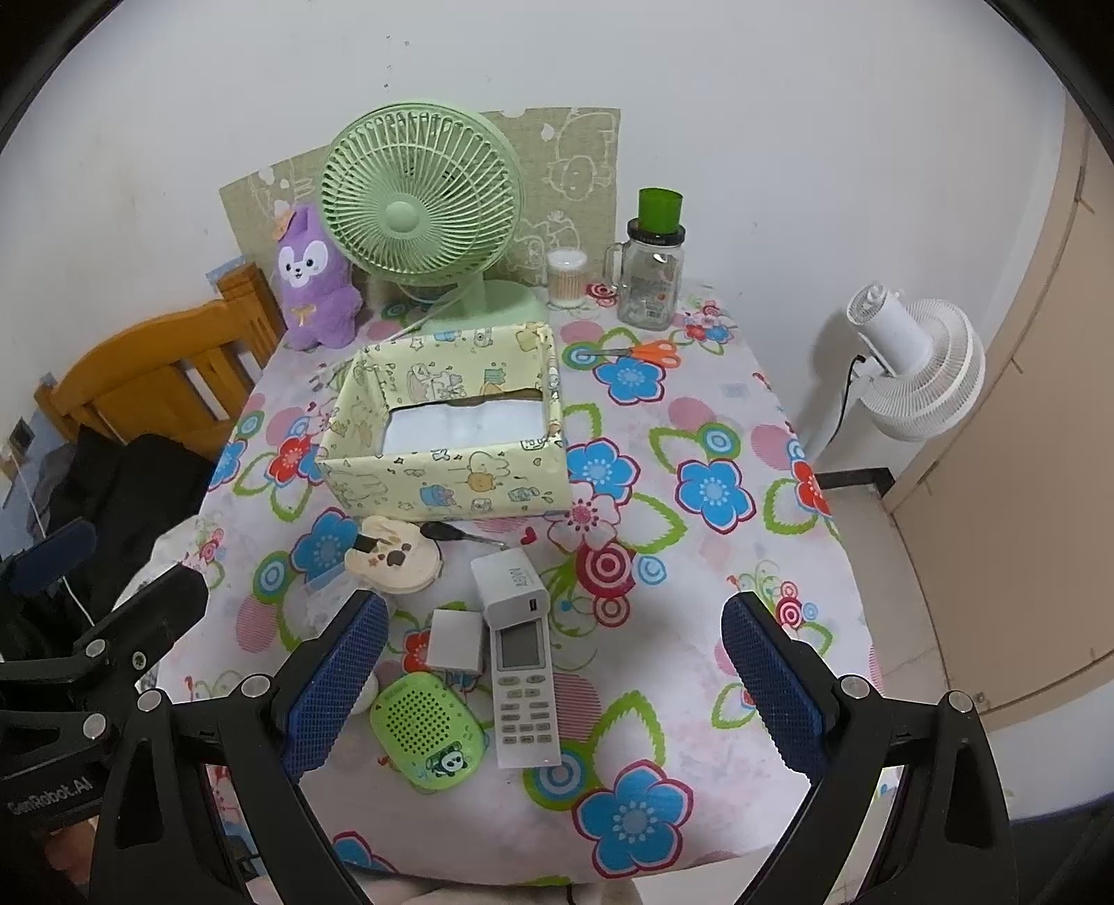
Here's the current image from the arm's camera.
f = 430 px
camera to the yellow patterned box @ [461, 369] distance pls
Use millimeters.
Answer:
411 mm
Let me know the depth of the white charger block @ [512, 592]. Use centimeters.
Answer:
28.8 cm
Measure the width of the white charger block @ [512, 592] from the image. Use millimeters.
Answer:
44 mm
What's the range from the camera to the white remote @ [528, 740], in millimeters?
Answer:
250 mm
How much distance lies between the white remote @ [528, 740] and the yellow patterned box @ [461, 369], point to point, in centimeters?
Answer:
33.5 cm
